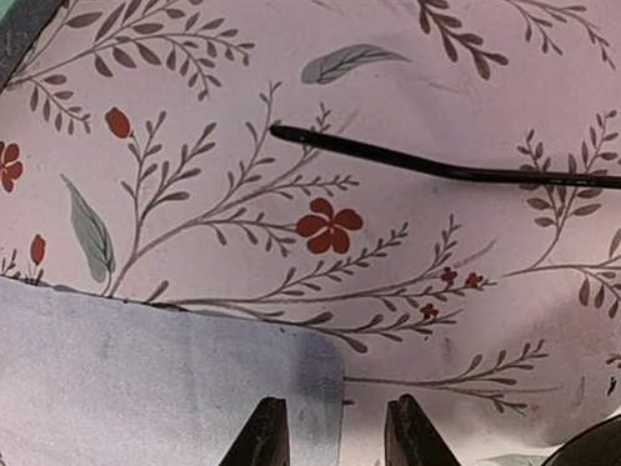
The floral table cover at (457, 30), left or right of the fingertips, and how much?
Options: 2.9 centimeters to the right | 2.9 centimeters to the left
2.9 centimeters to the right
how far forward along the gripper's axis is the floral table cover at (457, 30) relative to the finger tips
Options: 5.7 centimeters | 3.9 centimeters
3.9 centimeters
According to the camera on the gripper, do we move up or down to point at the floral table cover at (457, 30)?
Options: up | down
up
